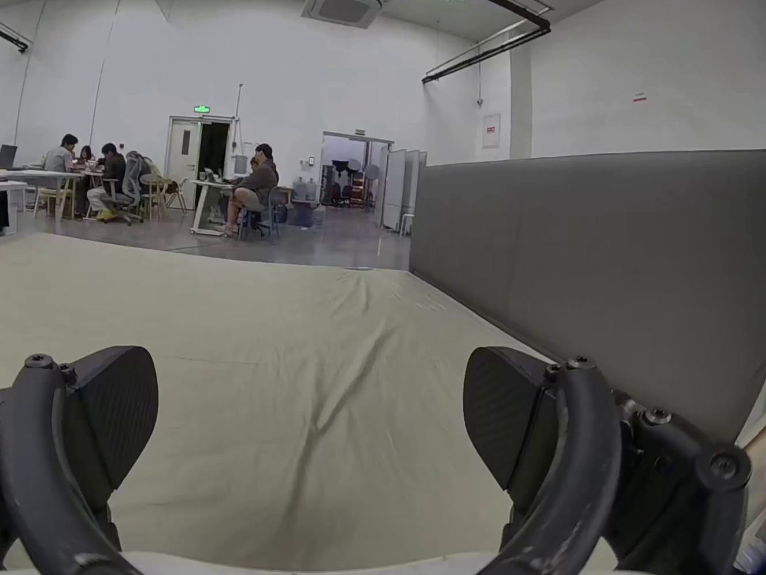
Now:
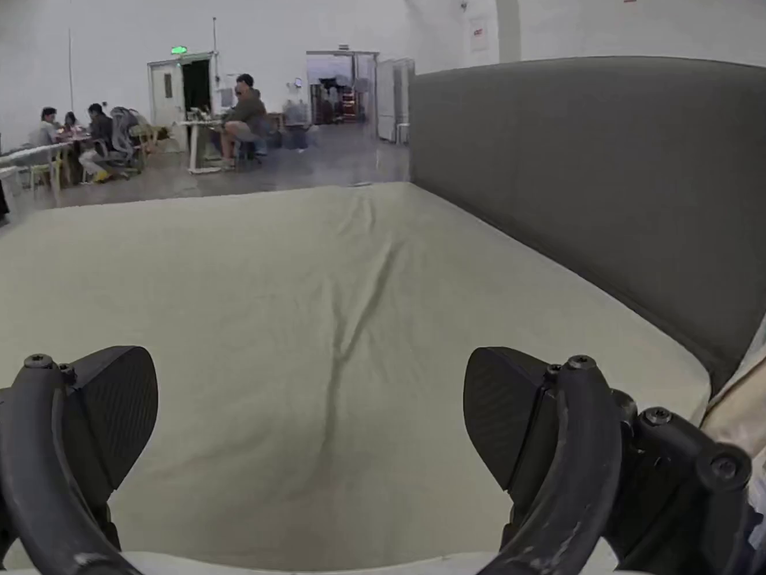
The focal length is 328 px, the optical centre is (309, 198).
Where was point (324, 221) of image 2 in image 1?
[318, 298]
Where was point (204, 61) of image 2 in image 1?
[224, 125]
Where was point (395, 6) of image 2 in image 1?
[414, 99]
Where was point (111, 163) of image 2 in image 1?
[117, 205]
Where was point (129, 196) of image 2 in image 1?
[128, 241]
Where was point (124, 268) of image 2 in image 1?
[111, 307]
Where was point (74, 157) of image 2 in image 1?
[82, 190]
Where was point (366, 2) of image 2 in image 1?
[387, 91]
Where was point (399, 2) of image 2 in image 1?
[419, 95]
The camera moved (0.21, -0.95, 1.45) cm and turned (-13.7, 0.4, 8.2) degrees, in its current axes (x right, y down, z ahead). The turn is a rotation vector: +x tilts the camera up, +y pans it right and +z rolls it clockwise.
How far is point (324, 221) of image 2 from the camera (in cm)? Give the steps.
In image 1: (318, 298)
Lens distortion: small
Corrected for the turn = (318, 298) rotated by (13.7, -0.4, -8.2) degrees = (323, 215)
Parallax in y = 215 − 221 = -6 px, too small to triangulate
Estimated depth ≈ 109.7 cm
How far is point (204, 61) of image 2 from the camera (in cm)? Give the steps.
In image 1: (224, 125)
Lens distortion: too large to triangulate
Estimated depth ≈ 648.1 cm
